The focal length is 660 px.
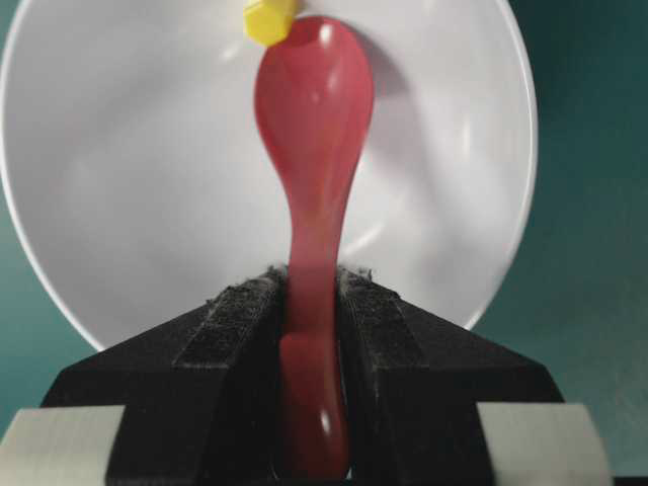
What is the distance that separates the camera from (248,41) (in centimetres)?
21.6

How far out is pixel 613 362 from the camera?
0.759 ft

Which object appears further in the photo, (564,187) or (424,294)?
(564,187)

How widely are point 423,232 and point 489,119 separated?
4.0cm

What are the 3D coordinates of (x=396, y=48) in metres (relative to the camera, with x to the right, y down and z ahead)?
(0.023, -0.061, 0.196)

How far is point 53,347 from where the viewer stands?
290mm

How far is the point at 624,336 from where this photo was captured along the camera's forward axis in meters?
0.228

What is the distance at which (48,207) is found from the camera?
0.195 metres

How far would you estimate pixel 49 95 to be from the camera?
19.3 centimetres

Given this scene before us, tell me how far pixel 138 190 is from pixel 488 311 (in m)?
0.130

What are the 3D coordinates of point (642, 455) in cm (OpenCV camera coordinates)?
(11.6, 7.3, 23.6)

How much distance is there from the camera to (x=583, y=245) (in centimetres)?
22.5

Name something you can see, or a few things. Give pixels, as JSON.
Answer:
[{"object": "yellow block", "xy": [270, 19]}, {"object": "spoon", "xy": [312, 131]}]

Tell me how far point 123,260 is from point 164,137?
0.046 meters

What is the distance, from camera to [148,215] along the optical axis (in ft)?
0.720

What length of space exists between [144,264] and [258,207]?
0.150 feet

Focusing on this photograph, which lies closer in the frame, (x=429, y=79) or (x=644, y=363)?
(x=429, y=79)

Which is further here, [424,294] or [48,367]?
[48,367]
